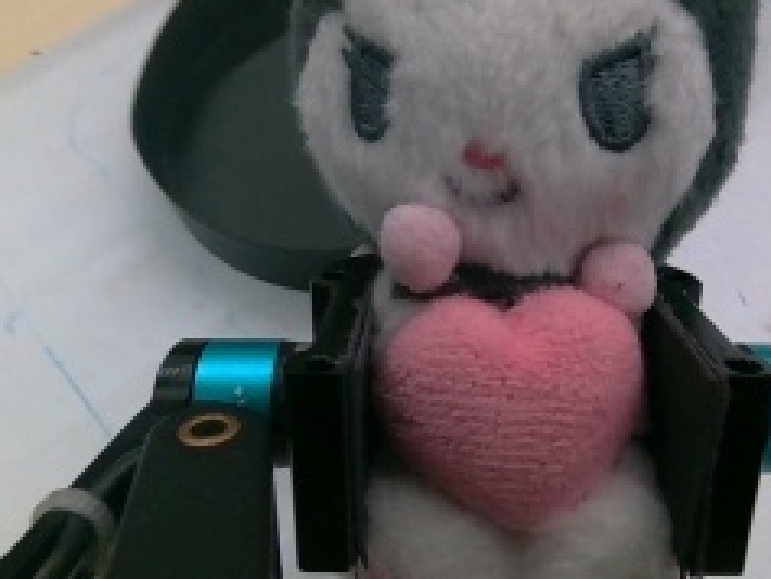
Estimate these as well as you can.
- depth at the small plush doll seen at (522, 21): 2.4 in.
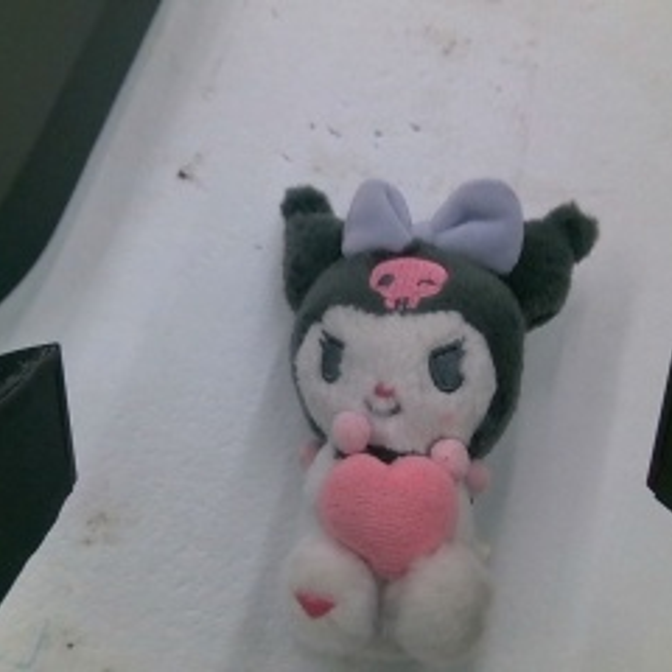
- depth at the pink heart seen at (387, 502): 5.0 in.
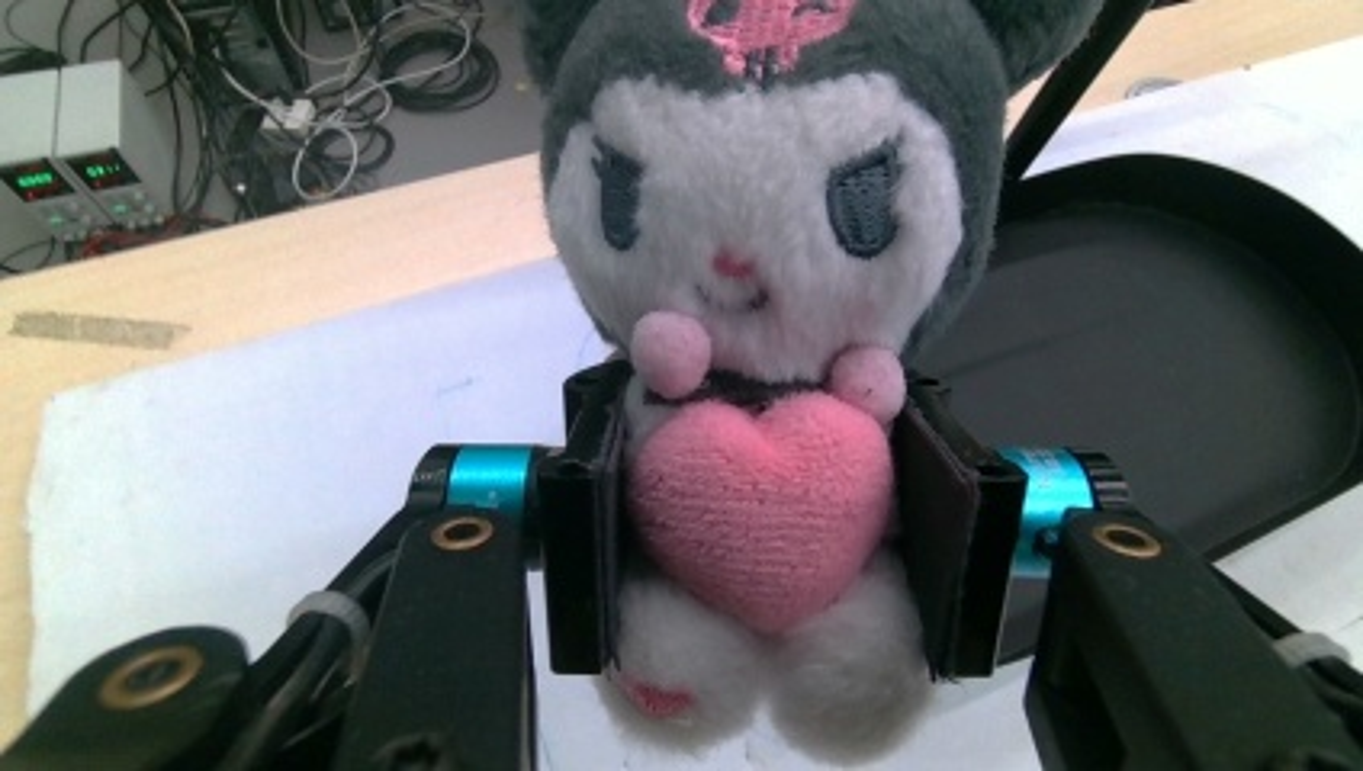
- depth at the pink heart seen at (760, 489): 2.7 in.
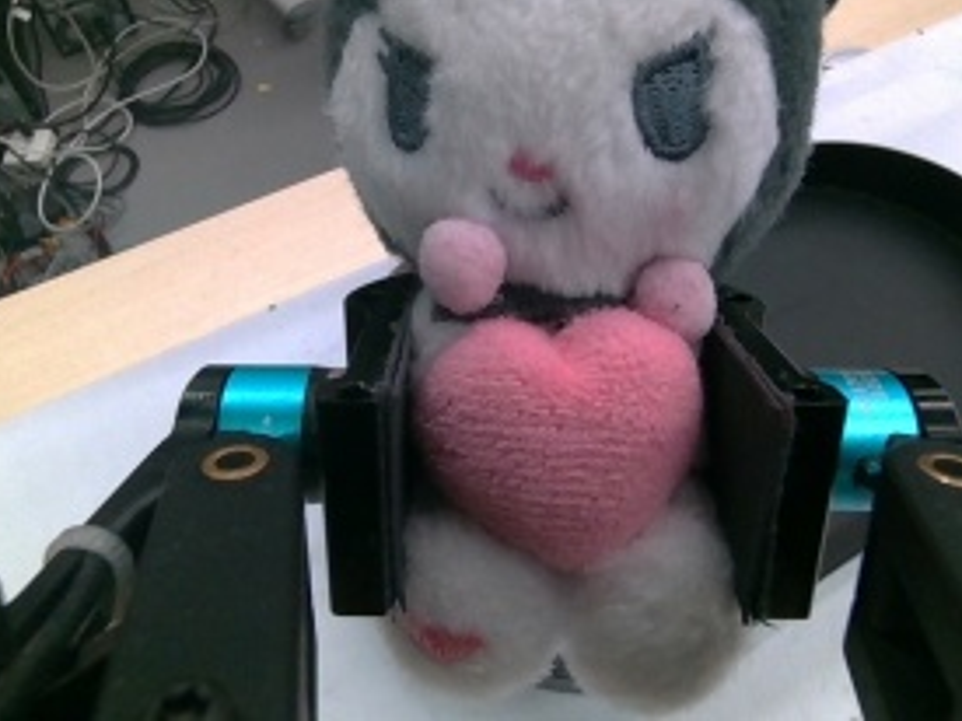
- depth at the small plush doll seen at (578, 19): 2.4 in.
